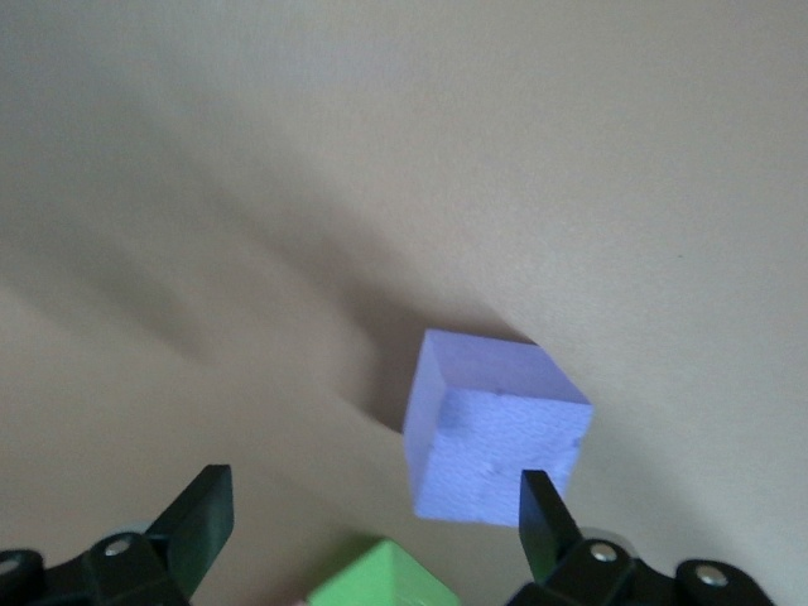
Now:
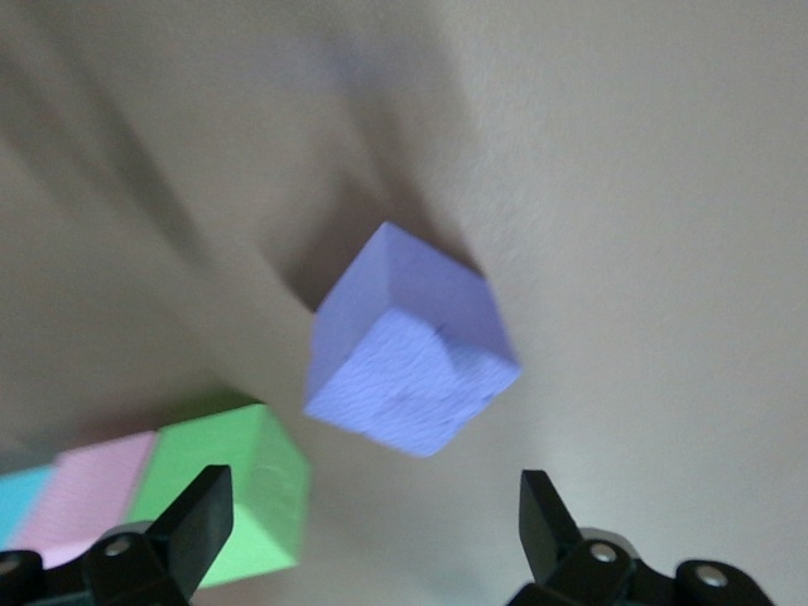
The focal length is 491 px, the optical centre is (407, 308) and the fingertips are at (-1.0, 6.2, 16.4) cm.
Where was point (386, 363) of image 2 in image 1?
[465, 440]
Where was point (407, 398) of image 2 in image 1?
[500, 468]
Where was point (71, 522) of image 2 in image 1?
out of view
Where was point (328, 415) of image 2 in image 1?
[439, 513]
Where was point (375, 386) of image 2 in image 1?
[466, 467]
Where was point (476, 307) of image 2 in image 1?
[531, 367]
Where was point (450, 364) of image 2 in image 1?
[522, 421]
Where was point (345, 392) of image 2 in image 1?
[442, 482]
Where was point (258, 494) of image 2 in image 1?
out of view
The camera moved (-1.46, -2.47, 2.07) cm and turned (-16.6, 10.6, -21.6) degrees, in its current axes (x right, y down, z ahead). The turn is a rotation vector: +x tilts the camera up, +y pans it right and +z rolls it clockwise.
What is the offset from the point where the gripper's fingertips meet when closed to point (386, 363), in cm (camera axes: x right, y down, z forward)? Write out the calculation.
Match in image 1: (465, 440)
Lens distortion: small
With the camera's turn undone = (465, 440) rotated by (16.6, -10.6, 21.6) degrees = (350, 292)
Parallax in y = 292 - 363 = -71 px
Pixels from centre = 292 - 308 = -16 px
Depth = (focal length * move down - pixels from centre * move ahead) / parallax = (491 * (-2.47) - (-16) * 2.07) / (-71) = (-1212.77 - (-33.12)) / (-71) = -1179.65 / (-71) = 16.6 cm
Right of the camera = (x - centre x) * depth / focal length = (386 - 407) * 16.6 / 491 = -0.7 cm
Down from the camera = (y - centre y) * depth / focal length = (363 - 308) * 16.6 / 491 = 1.9 cm
From the fingertips = (right, down, depth) - fingertips = (-0.7, 1.9, 16.6) - (-1.0, 6.2, 16.4) = (0.3, -4.3, 0.2) cm
Between the fingers? no
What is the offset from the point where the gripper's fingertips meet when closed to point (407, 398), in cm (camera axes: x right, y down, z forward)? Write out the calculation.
Match in image 1: (500, 468)
Lens distortion: small
With the camera's turn undone = (500, 468) rotated by (16.6, -10.6, 21.6) degrees = (372, 327)
Parallax in y = 327 - 398 = -71 px
Pixels from centre = 327 - 308 = 19 px
Depth = (focal length * move down - pixels from centre * move ahead) / parallax = (491 * (-2.47) - 19 * 2.07) / (-71) = (-1212.77 - 39.33) / (-71) = -1252.1 / (-71) = 17.6 cm
Right of the camera = (x - centre x) * depth / focal length = (407 - 407) * 17.6 / 491 = 0.0 cm
Down from the camera = (y - centre y) * depth / focal length = (398 - 308) * 17.6 / 491 = 3.2 cm
From the fingertips = (right, down, depth) - fingertips = (0.0, 3.2, 17.6) - (-1.0, 6.2, 16.4) = (1.0, -3.0, 1.2) cm
Between the fingers? no
